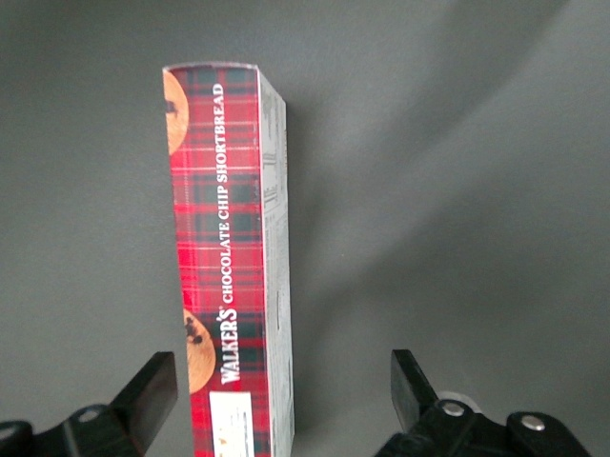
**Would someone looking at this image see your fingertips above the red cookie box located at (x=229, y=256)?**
No.

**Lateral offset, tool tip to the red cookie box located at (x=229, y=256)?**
22 millimeters left, approximately.

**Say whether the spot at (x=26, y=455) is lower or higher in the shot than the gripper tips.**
In the shot, the spot at (x=26, y=455) appears lower than the gripper tips.

